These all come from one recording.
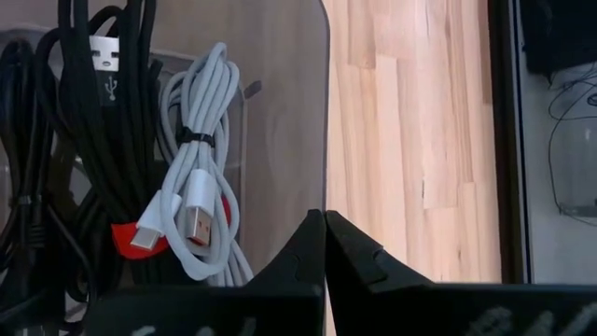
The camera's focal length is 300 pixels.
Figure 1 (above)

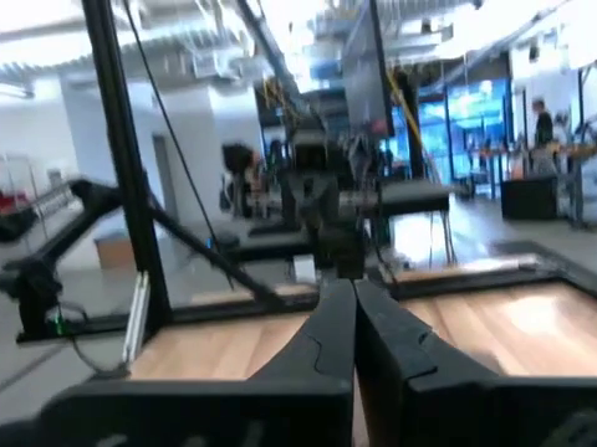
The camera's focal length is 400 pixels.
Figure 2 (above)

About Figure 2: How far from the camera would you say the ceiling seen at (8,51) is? 4.333 m
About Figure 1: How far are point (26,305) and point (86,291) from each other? 0.020 m
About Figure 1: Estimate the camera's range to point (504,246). 0.321 m
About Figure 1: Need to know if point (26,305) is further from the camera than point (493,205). nope
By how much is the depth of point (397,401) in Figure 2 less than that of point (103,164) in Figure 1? 0.052 m
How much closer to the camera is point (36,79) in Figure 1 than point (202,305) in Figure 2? 0.702 m
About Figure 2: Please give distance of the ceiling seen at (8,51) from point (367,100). 4.568 m
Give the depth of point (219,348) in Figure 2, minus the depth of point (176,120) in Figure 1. 0.498 m
